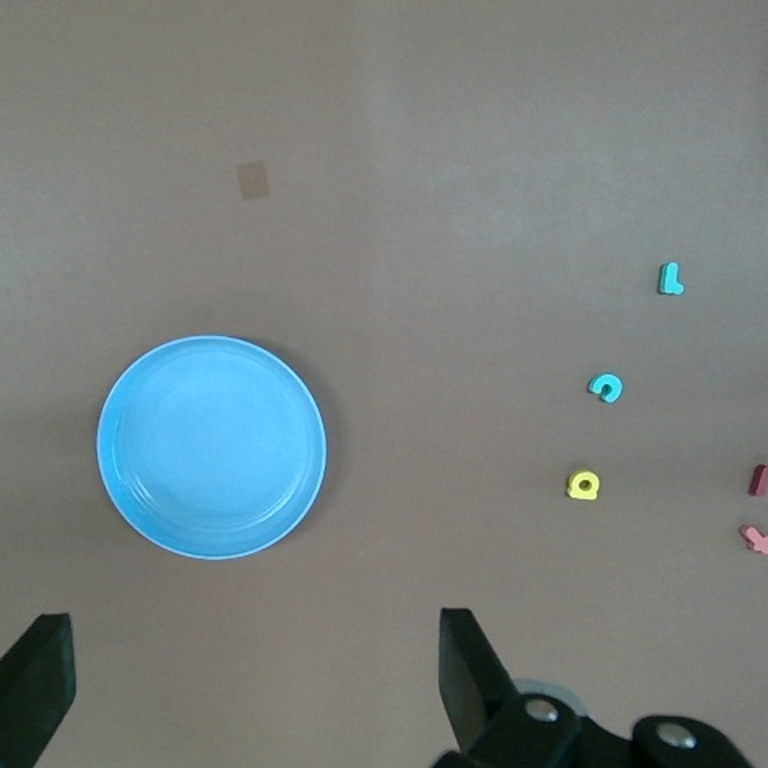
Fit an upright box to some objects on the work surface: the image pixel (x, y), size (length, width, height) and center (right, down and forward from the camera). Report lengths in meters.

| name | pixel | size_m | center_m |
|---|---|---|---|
| blue plate | [210, 447] | [0.195, 0.194, 0.020] | [-0.150, 0.057, 0.534] |

